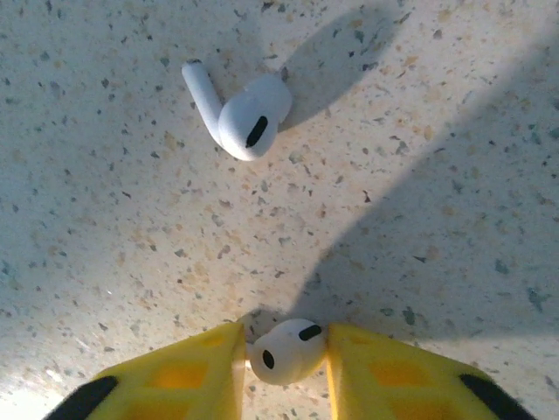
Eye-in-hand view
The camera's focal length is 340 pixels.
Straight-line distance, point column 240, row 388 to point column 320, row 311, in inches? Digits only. 1.1
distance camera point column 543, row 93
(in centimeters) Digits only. 8.2
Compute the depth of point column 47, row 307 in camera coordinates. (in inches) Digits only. 4.4
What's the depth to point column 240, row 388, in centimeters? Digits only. 8.4
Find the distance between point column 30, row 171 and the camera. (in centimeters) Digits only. 10.8
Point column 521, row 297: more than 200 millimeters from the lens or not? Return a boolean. False
